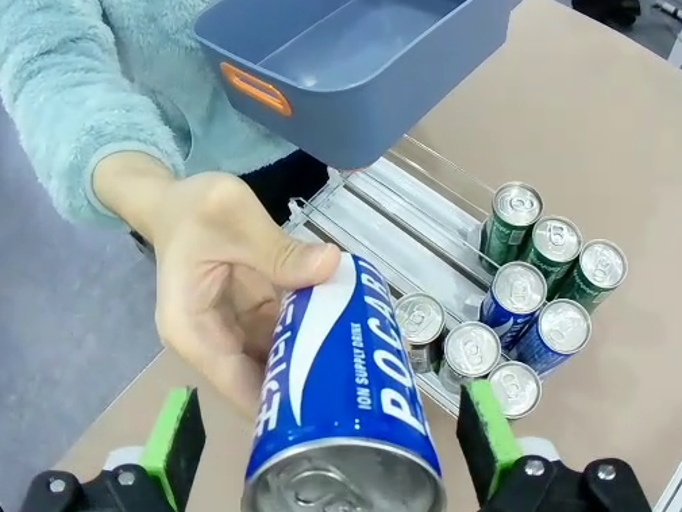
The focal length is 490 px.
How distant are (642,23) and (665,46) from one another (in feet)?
0.61

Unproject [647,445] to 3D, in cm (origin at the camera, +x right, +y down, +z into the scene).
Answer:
(36.4, 22.7, 46.8)

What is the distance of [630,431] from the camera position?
0.48 metres

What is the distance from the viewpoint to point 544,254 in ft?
1.44

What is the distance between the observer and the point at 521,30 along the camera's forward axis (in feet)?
2.53

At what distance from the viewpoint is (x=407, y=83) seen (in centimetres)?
35.4

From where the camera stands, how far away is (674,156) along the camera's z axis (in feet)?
2.05

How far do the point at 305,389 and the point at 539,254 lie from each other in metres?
0.38

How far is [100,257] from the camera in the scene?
169.1 cm

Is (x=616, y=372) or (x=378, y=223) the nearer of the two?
(x=616, y=372)

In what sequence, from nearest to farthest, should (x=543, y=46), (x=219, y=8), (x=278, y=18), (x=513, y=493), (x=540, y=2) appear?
1. (x=513, y=493)
2. (x=219, y=8)
3. (x=278, y=18)
4. (x=543, y=46)
5. (x=540, y=2)

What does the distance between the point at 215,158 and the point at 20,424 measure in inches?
58.03

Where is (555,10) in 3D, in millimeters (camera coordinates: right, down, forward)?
(417, -470, 792)

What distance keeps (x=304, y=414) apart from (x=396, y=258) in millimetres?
490

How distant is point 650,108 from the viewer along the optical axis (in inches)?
26.30

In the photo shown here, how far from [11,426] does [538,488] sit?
6.243 feet

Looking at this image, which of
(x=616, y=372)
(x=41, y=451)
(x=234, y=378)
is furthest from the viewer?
(x=41, y=451)

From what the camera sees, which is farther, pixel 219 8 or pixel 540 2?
pixel 540 2

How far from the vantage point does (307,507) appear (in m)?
0.12

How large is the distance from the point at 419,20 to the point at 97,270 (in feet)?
5.19

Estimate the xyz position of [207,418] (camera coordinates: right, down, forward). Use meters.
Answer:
(-0.160, 0.196, 0.549)

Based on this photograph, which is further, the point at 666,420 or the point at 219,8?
the point at 666,420

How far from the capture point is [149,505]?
0.09 metres
